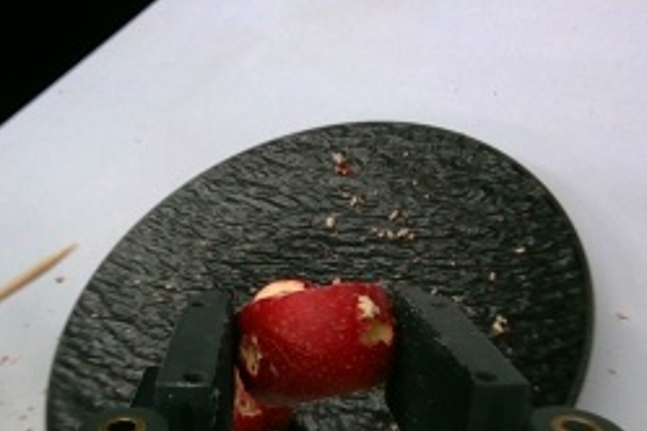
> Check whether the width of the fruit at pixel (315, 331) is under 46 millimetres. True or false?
true
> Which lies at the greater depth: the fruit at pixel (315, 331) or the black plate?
the black plate
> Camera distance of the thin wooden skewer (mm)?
338 millimetres
